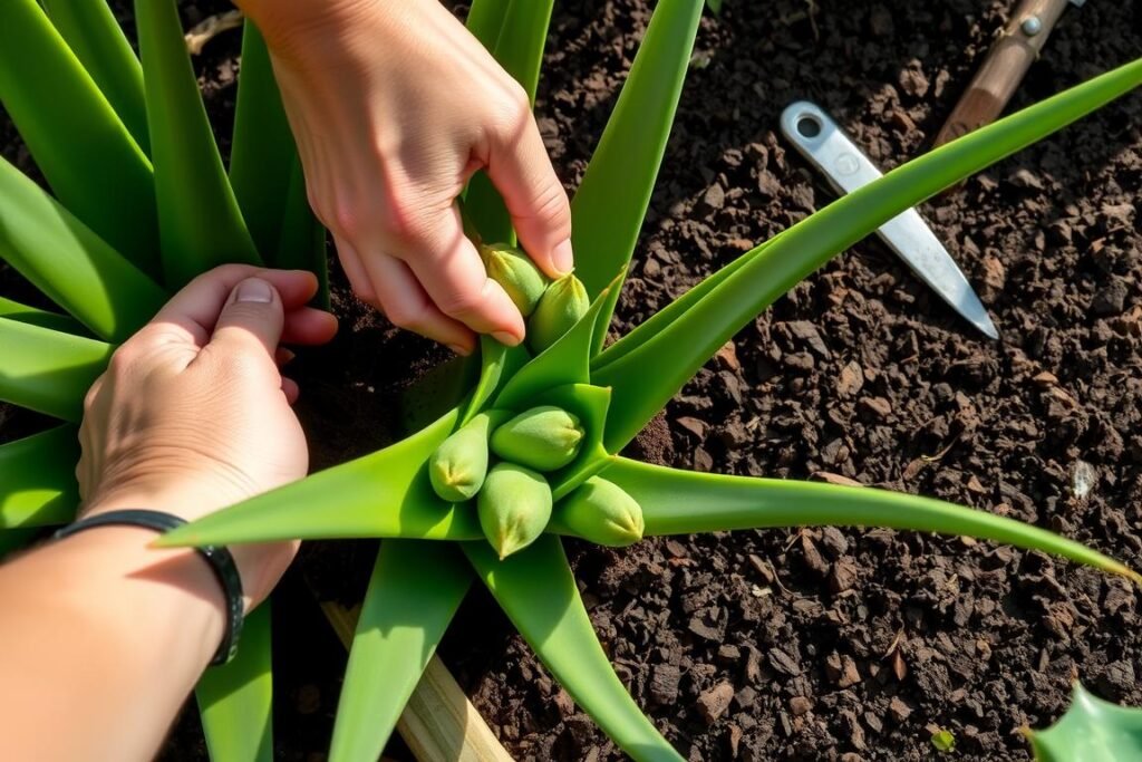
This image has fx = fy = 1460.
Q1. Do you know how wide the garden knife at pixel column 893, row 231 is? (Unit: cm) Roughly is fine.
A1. roughly 2 cm

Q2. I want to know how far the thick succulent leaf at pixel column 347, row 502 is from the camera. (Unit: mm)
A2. roughly 511 mm

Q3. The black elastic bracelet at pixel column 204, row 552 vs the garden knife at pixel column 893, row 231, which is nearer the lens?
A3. the black elastic bracelet

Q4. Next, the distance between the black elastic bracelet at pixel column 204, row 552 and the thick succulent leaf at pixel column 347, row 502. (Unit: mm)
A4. roughly 63 mm

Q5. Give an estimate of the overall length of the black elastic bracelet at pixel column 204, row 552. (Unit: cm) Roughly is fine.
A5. roughly 6 cm

